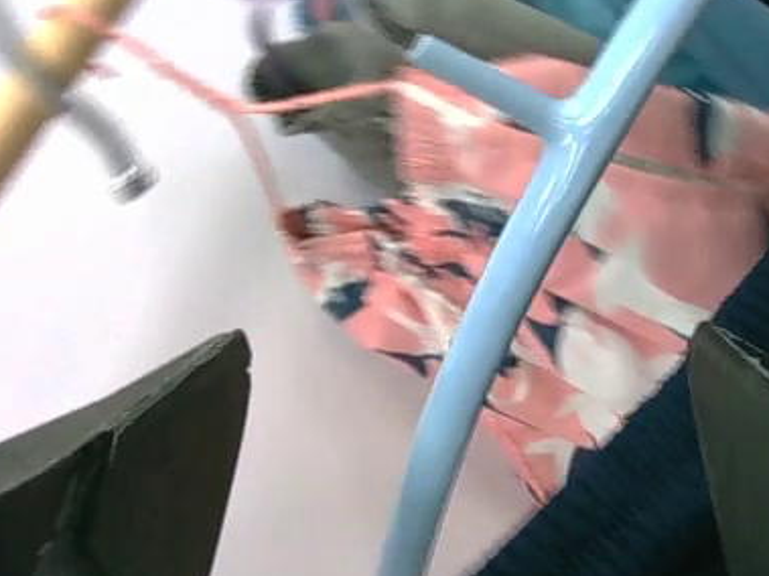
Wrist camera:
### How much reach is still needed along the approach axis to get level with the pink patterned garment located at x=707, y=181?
about 4.4in

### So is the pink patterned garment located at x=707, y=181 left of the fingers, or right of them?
right

